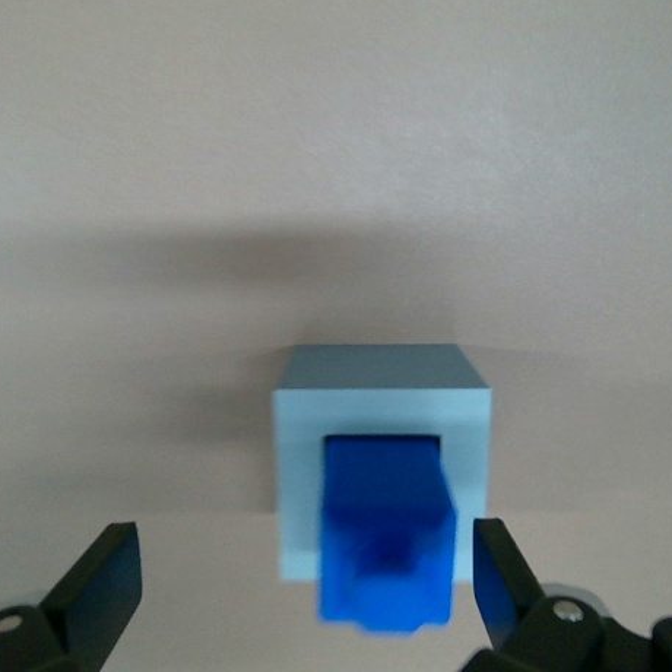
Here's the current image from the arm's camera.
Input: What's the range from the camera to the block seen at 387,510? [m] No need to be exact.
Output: Looks like 0.19 meters.
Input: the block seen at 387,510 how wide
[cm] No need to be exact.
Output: Roughly 4 centimeters.
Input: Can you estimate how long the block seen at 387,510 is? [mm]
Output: Roughly 76 millimeters at its longest.
